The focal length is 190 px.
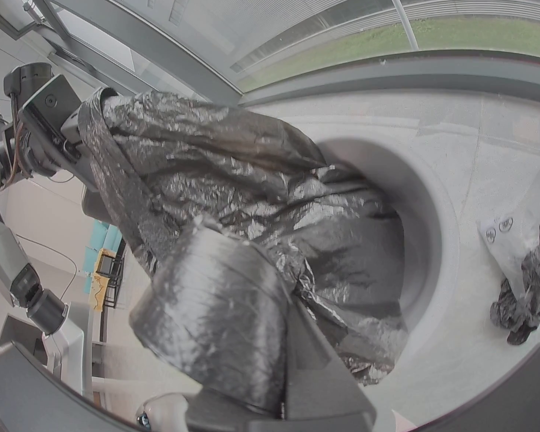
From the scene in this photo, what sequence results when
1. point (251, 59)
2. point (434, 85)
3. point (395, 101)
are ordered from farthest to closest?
point (251, 59) → point (395, 101) → point (434, 85)

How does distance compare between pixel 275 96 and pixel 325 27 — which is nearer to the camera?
pixel 325 27

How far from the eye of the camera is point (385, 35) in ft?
1.001

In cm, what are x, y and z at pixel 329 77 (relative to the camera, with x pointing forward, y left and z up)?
(51.4, -19.2, 44.5)

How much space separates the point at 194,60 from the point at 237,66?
11.28 inches

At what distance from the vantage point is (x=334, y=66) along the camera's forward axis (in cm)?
50.4

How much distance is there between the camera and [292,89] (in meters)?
0.652

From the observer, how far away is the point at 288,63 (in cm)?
60.4

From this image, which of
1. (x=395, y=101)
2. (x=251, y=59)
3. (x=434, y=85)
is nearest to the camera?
(x=434, y=85)

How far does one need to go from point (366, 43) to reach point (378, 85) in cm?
12.6

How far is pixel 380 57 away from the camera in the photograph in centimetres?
37.3

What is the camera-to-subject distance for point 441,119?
0.281 m

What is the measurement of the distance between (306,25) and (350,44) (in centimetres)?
14.2

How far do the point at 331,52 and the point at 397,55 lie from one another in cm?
21.1

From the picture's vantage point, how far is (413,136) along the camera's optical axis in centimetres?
32.4

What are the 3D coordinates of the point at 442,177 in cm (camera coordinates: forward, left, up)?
(26.9, -31.4, 6.2)

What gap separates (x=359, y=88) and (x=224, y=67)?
2.463 ft

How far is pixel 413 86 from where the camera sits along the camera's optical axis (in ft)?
1.085

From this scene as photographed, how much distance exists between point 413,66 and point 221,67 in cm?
92.4

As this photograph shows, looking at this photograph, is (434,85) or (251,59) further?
(251,59)

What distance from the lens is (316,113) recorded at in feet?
1.879

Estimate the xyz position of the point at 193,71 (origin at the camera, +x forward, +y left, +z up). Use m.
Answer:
(0.846, 0.432, 0.782)

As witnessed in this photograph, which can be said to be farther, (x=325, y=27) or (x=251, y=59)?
(x=251, y=59)
